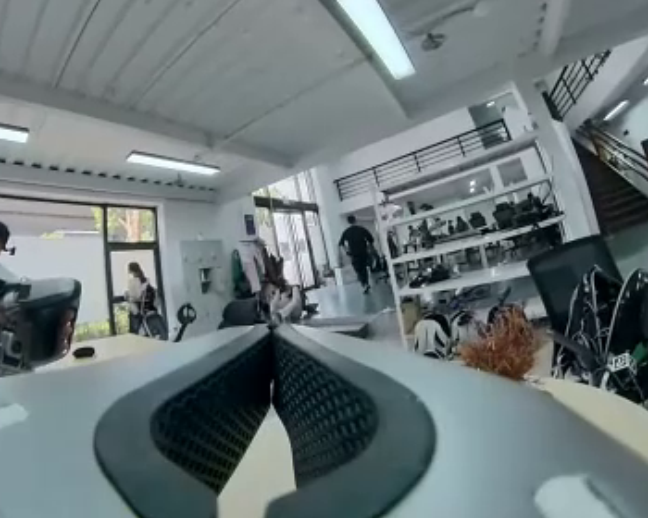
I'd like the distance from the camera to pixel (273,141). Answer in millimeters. Approximately 3532 millimeters
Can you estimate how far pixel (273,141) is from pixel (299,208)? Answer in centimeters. Approximately 235.2 centimeters
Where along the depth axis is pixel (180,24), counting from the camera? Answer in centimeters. Approximately 124.5 centimeters
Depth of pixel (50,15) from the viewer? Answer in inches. Approximately 29.0 inches
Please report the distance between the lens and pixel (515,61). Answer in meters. Approximately 2.571 meters
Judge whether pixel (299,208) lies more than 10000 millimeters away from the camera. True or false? False
